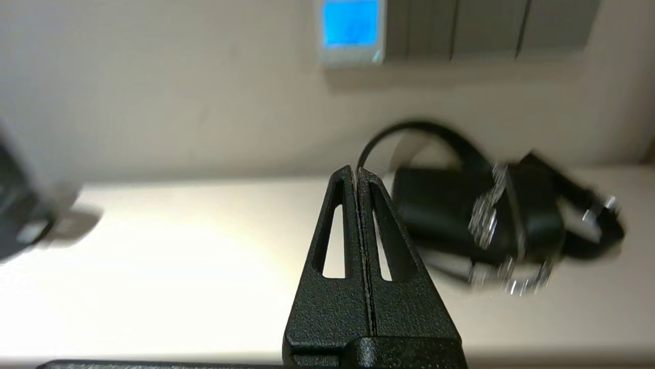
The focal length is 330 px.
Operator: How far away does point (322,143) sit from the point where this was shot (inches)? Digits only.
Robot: 20.6
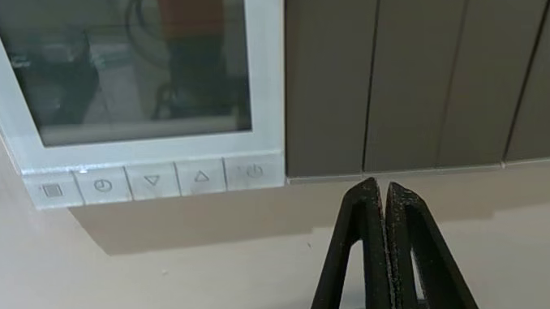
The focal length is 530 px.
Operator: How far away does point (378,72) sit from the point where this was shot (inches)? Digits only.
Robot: 7.0
